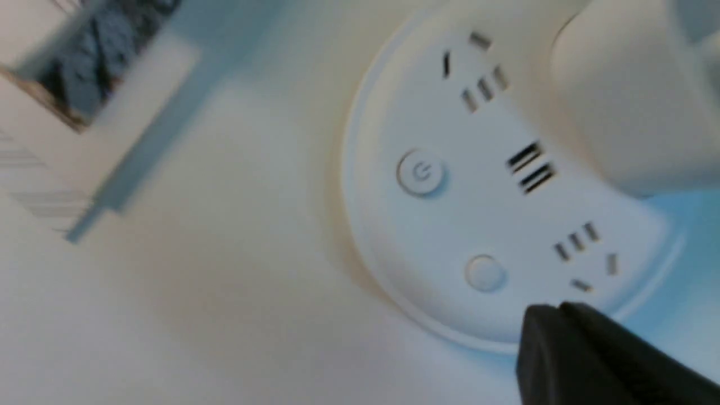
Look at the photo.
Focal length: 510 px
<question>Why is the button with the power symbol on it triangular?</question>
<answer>It isn't; it's round.</answer>
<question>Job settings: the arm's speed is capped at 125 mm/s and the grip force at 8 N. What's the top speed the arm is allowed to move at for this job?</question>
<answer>125 mm/s</answer>
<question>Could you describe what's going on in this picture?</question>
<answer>A round white panel with small slots and a couple of buttons lies on a pale surface. A blurry white object covers part of it at the upper right, and a dark gripper tip pokes in from the bottom right. At the upper left is another pale item with a dark, picture-like patch, and bluish shadows fall across the scene.</answer>
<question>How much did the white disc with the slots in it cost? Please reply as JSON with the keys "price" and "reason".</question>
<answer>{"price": null, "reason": "The photo doesn't show what it cost."}</answer>
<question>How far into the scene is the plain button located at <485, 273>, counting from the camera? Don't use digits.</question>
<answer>Eighteen centimetres.</answer>
